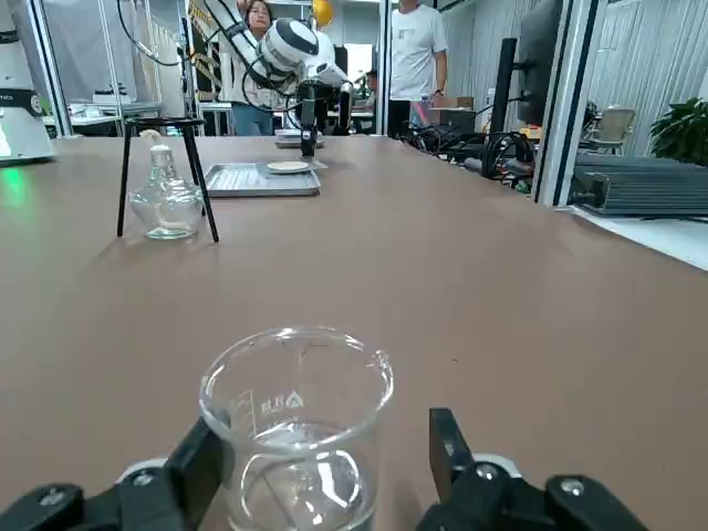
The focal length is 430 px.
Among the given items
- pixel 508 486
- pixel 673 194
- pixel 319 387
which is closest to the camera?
pixel 508 486

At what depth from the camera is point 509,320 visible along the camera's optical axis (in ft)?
1.049

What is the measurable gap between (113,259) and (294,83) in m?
0.659

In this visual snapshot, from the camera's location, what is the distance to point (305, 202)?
2.119 ft

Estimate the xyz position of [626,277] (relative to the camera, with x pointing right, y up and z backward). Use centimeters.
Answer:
(25.9, -0.9, -40.6)

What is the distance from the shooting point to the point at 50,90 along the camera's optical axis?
4.712 ft

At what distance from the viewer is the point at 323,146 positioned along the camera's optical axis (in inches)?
52.81

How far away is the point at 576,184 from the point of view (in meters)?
0.690

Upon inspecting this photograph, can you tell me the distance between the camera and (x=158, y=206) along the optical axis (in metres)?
0.456

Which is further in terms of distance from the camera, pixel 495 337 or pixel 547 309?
pixel 547 309

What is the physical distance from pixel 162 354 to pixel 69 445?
77mm

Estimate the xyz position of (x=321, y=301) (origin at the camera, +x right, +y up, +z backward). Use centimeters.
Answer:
(-2.7, -2.7, -34.2)

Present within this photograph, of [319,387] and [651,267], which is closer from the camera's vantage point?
[319,387]

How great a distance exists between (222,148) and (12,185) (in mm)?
598

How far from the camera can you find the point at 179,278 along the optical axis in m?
0.378

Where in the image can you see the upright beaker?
[295, 409]

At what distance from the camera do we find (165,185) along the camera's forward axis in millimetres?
466

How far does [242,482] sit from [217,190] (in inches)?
23.16
